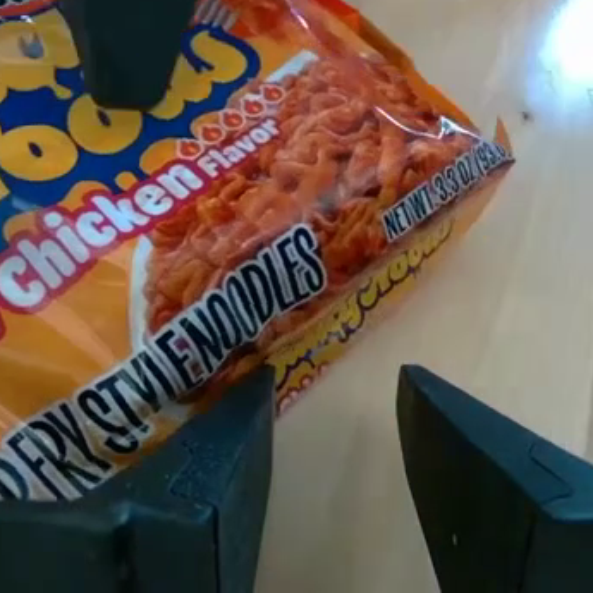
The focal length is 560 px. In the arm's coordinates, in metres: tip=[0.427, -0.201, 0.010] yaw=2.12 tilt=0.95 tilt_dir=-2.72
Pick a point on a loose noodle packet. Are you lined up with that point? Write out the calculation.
Loose noodle packet: at (71, 268)
Going straight down, the gripper lands at: (320, 406)
Offset right in the picture ≈ -0.049 m
Offset up in the picture ≈ 0.009 m
Picture right, in the arm's axes = (cos(yaw), sin(yaw)) = (cos(2.12), sin(2.12)) = (-0.522, 0.853)
Picture up, in the arm's axes = (-sin(yaw), cos(yaw)) = (-0.853, -0.522)
Move = offset right · picture right + offset up · picture up = -0.049 · (-0.522, 0.853) + 0.009 · (-0.853, -0.522) = (0.018, -0.046) m
Target = tip + move = (0.427, -0.201) + (0.018, -0.046) = (0.445, -0.247) m
Length of the move = √(0.018² + (-0.046)²) = 0.049 m
Lined up (within 0.02 m)? 0.049 ≥ 0.02, so no
